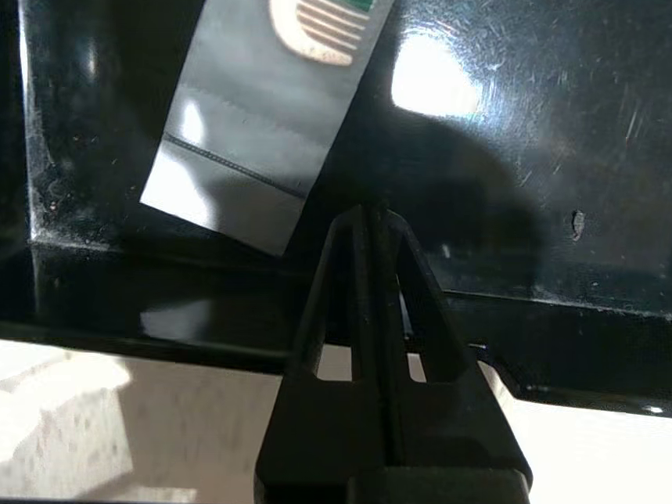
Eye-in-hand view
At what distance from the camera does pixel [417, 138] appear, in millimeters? Depth: 133 mm.
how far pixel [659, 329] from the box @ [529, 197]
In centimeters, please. I'd say 5.2 cm.
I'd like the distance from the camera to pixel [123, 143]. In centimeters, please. About 13.2 cm.
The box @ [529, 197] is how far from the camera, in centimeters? Around 13.8 cm.
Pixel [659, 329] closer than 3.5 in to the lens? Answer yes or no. No.
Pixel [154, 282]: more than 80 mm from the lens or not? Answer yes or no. Yes.
